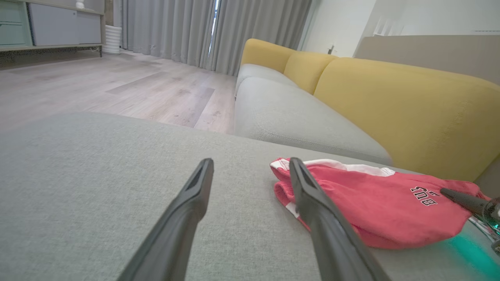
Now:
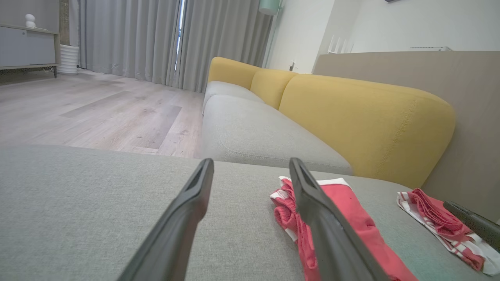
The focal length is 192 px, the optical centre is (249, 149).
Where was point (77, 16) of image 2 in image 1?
out of view
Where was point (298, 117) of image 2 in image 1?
[335, 103]
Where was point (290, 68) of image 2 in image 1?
[329, 51]
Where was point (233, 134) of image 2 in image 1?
[269, 115]
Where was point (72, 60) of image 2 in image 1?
[115, 40]
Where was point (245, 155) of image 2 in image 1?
[281, 136]
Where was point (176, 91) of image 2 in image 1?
[209, 73]
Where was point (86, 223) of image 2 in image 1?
[146, 180]
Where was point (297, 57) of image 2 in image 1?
[337, 40]
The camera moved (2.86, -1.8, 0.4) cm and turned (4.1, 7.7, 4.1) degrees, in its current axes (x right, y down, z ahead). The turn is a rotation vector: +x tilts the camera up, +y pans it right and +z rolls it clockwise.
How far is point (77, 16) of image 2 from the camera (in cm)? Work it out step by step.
Match in image 1: out of view, so can't triangulate
Depth ~ 267.1 cm
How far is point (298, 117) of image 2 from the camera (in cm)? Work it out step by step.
Match in image 1: (335, 103)
Lens distortion: small
With the camera's turn undone = (335, 103) rotated by (-4.1, -7.7, -4.1) degrees = (302, 114)
Shift in x = 302 - 298 = 4 px, too small to triangulate
Depth ~ 133.1 cm
